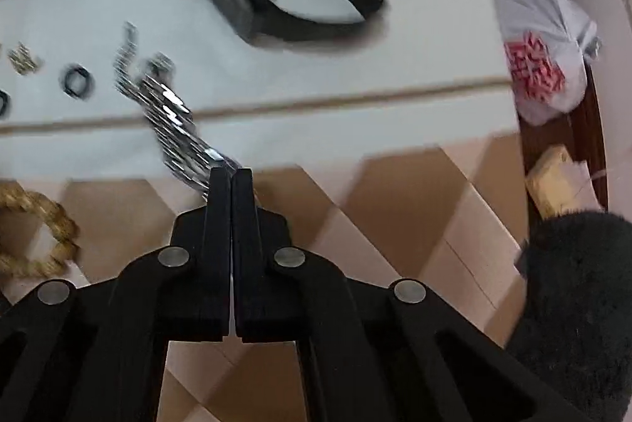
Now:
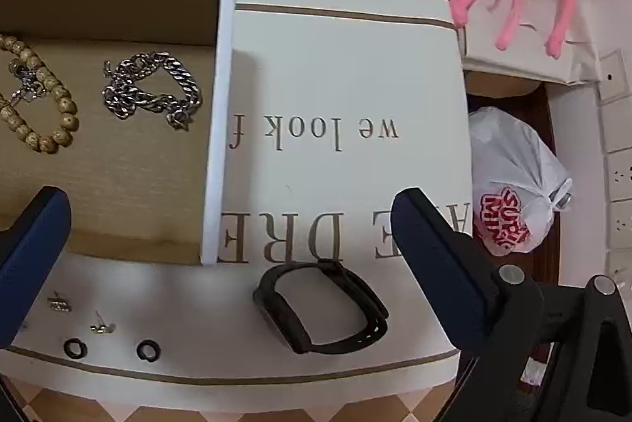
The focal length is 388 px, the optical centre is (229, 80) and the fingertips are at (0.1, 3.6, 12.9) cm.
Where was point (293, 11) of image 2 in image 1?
out of view
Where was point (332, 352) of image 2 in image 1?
[321, 46]
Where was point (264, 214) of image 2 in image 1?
out of view
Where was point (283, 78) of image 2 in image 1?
out of view
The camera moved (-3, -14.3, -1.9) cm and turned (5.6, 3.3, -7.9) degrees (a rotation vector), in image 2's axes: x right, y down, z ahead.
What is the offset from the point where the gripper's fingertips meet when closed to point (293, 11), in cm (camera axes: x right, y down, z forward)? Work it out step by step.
Same point in image 1: out of view, so can't triangulate
Depth by eye ≈ 24.2 cm
Right of the camera = (x - centre x) × depth / focal length = (293 - 229) × 24.2 / 388 = 4.0 cm
Down from the camera = (y - centre y) × depth / focal length = (11 - 80) × 24.2 / 388 = -4.3 cm
Offset = (right, down, depth) - fingertips = (4.0, -4.3, 24.2) - (0.1, 3.6, 12.9) = (3.9, -7.9, 11.3) cm
Would closing now pinch that exact spot? no
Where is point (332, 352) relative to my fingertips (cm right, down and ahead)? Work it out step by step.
Same point in image 1: (321, 46)
Lens distortion: too large to triangulate
Depth by eye ≈ 16.2 cm
Right of the camera ≈ 5.4 cm
Down from the camera ≈ 14.3 cm
Offset = (right, down, depth) - fingertips = (5.4, 14.3, 16.2) - (0.1, 3.6, 12.9) = (5.3, 10.7, 3.3) cm
Would closing now pinch that exact spot? no
